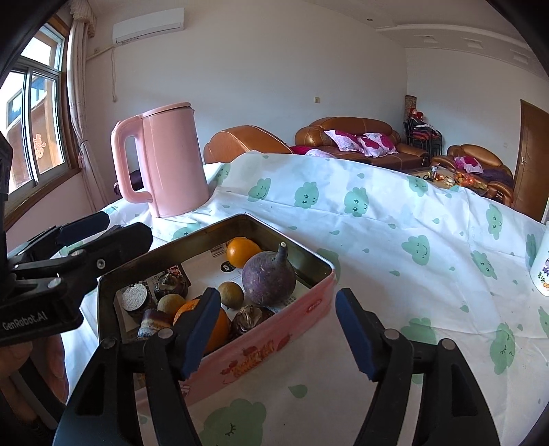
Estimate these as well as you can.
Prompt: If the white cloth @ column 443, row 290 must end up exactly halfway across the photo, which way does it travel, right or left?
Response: left

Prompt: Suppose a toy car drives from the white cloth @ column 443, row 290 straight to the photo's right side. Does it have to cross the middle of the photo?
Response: no

